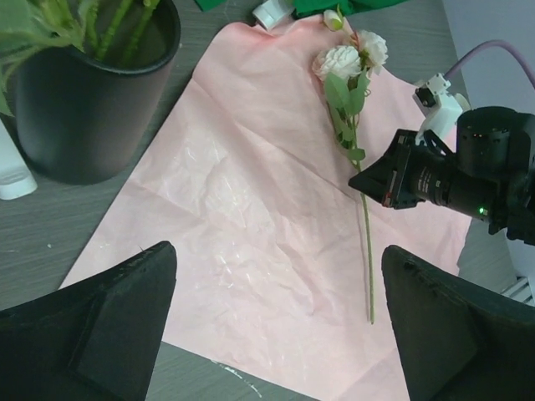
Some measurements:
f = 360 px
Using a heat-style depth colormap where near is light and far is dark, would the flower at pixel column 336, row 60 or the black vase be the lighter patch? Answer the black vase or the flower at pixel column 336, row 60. the black vase
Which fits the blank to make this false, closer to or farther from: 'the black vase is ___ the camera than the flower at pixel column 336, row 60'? farther from
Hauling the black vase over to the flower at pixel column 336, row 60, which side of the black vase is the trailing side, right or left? left
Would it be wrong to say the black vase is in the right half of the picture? yes
